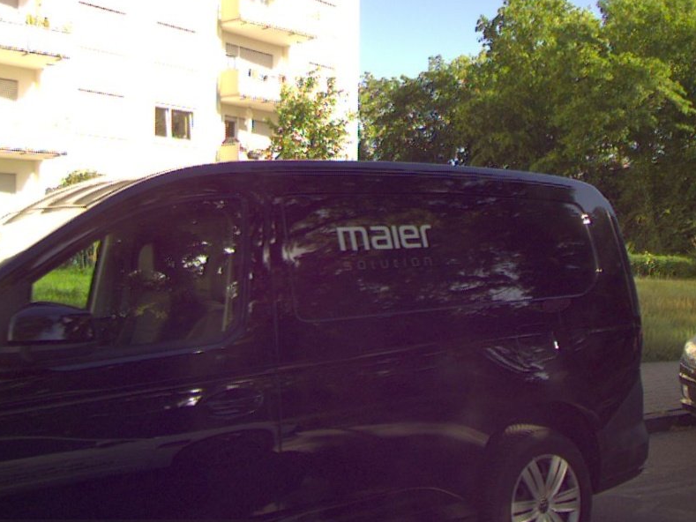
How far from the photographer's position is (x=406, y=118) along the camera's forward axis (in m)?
44.9

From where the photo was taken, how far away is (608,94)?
3244 centimetres

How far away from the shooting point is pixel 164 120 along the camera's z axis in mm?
30892

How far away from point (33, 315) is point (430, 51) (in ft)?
153

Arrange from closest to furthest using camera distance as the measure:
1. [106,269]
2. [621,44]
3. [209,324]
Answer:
[209,324] < [106,269] < [621,44]

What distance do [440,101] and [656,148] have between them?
1346 centimetres

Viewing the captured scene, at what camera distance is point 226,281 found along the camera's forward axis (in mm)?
3158

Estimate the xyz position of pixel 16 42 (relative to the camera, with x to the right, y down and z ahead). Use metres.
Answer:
(-9.46, -5.98, 23.86)

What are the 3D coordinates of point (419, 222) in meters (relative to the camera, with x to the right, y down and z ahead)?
(0.29, -0.16, 3.66)

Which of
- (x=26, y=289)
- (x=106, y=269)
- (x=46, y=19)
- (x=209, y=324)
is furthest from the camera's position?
(x=46, y=19)

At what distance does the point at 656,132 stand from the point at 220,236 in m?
32.5

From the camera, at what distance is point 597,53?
3155 cm

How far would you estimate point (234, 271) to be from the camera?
3236mm

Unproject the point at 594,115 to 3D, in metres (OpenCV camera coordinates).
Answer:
(8.84, -5.12, 32.02)

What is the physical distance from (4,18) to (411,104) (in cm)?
2449

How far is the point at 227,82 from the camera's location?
32.3m

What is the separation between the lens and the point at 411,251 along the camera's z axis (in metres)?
3.61

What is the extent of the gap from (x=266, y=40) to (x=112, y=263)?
32.7 m

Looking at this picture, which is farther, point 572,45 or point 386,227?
point 572,45

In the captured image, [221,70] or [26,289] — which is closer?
[26,289]

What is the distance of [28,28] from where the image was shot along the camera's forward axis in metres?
24.0

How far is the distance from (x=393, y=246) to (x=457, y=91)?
43.2 metres
